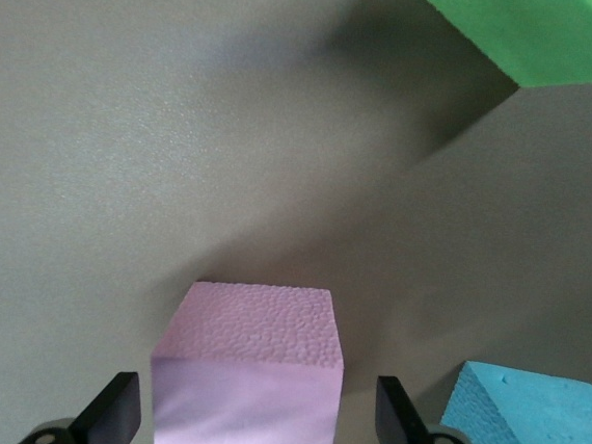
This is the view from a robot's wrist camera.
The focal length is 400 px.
Robot, is the pink block at (x=249, y=396) under 80 millimetres from your finger tips?

Yes.

